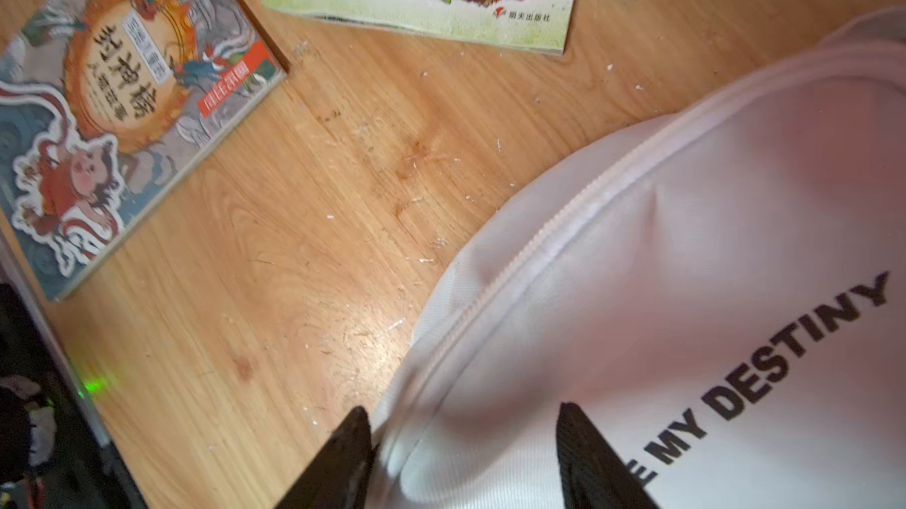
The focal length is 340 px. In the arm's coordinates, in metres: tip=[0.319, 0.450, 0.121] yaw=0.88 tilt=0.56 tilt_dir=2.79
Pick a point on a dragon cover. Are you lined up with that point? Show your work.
Dragon cover: pixel (115, 94)
Where the gripper would land: (499, 334)
Offset right in the image ≈ -0.272 m
Offset up in the image ≈ 0.150 m
Image right, in the arm's axes = (cos(yaw), sin(yaw)) = (cos(0.88), sin(0.88)) = (0.637, 0.771)
Image up, in the arm's axes = (-sin(yaw), cos(yaw)) = (-0.771, 0.637)
Move = offset right * image right + offset up * image up = -0.272 * (0.637, 0.771) + 0.150 * (-0.771, 0.637) = (-0.289, -0.114) m
Target = tip + move = (0.319, 0.450) + (-0.289, -0.114) = (0.030, 0.336) m
Distance to move = sqrt((-0.289)^2 + (-0.114)^2) = 0.311 m
Lined up (within 0.02 m)? 0.311 >= 0.02, so no
